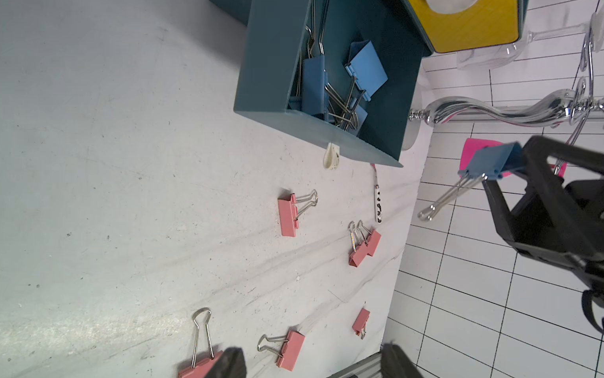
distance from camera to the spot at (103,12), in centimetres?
19.8 centimetres.
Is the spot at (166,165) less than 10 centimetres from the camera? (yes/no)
No.
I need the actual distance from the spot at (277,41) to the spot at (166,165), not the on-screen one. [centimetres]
14.4 centimetres.
